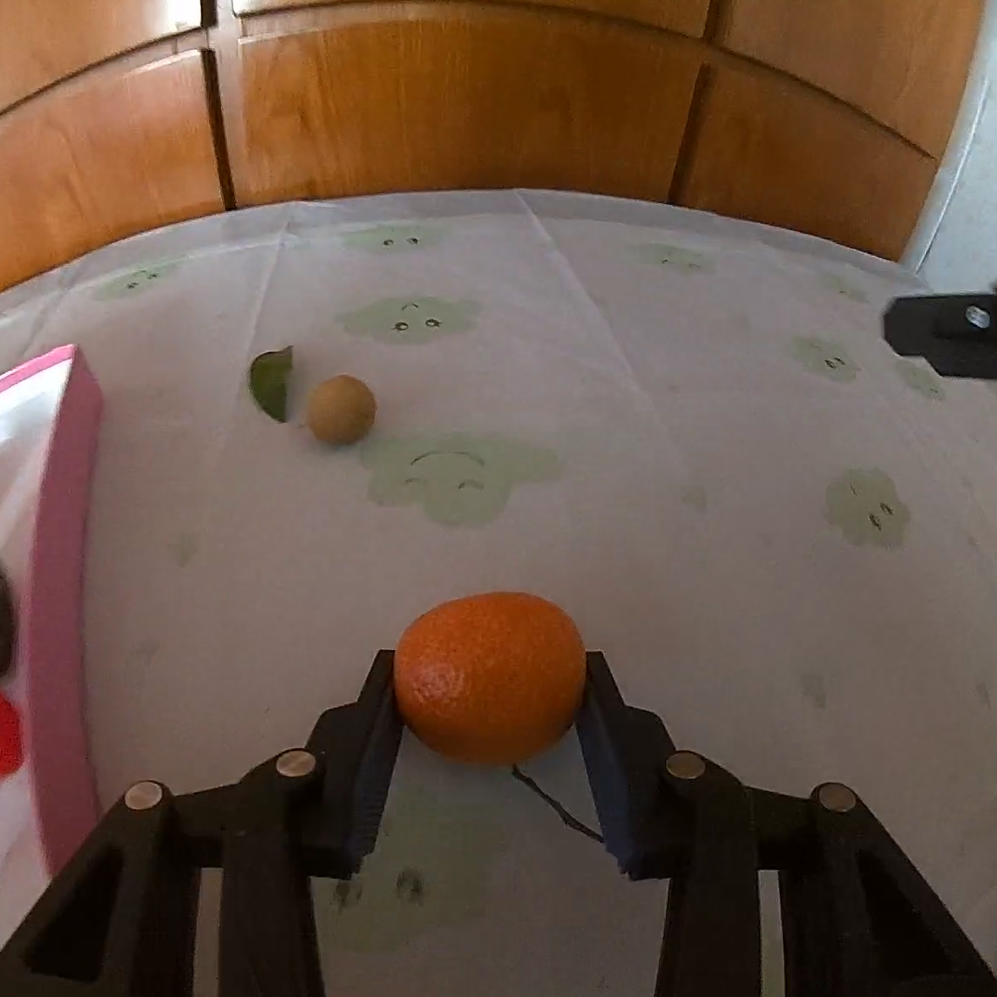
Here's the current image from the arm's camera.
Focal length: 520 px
In which horizontal direction must the pale round fruit at pixel (344, 404) be translated to be centred in the frame?
(A) left (B) right
B
In the robot's view, is the pale round fruit at pixel (344, 404) wider than 42 millimeters?
(A) Yes (B) No
B
Which way does the green leaf need to move, left or right, to be horizontally centred in the photo?
(A) right (B) left
A
